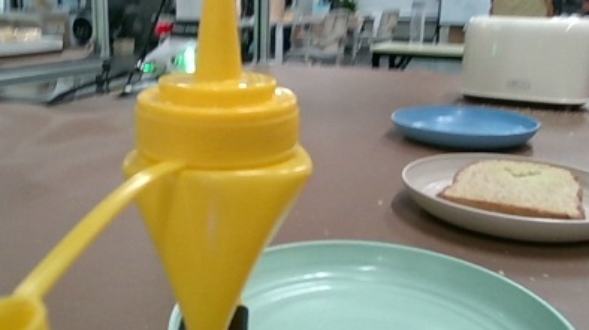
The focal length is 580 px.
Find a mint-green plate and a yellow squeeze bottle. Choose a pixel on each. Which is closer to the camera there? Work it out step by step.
Mint-green plate: pixel (425, 329), depth ≈ 31.6 cm
Yellow squeeze bottle: pixel (221, 121), depth ≈ 12.1 cm
Depths: 12.1 < 31.6
Closer to the camera: yellow squeeze bottle
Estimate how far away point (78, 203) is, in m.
0.524
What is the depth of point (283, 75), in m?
1.481
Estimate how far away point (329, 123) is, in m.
0.894
